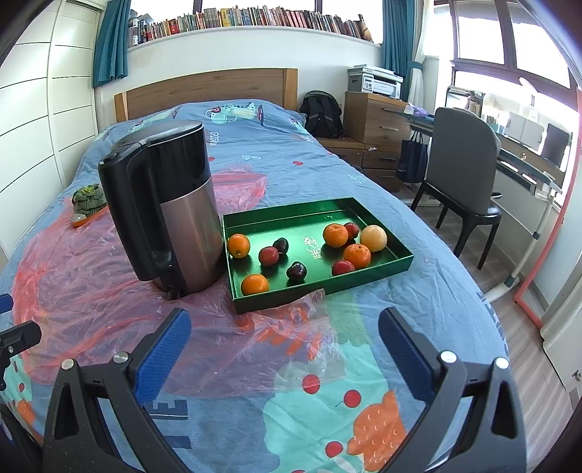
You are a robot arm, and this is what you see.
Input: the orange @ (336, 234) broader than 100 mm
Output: No
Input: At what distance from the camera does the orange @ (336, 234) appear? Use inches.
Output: 14.9 in
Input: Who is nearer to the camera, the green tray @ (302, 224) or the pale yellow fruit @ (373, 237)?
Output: The pale yellow fruit
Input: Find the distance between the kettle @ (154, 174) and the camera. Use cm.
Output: 20.7 cm
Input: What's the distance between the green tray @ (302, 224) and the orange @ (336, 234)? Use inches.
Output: 3.9 in
